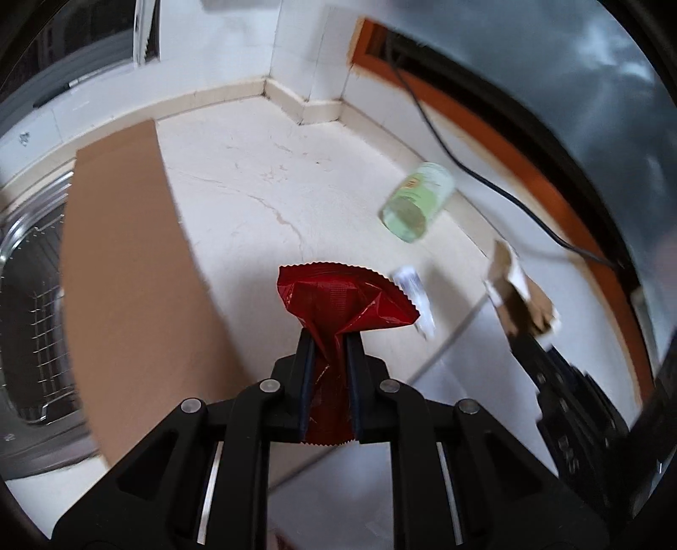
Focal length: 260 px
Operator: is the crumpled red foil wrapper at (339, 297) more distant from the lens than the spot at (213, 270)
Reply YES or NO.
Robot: NO.
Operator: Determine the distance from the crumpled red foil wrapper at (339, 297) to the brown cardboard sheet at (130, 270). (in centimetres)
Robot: Around 23.7 centimetres.
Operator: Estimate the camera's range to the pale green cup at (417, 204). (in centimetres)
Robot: Around 28.9 centimetres.
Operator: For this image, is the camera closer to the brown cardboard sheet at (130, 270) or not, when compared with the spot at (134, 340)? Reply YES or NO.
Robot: NO.
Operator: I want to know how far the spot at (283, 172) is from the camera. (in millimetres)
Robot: Around 336 millimetres.
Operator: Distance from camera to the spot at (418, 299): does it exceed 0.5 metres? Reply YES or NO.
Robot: NO.
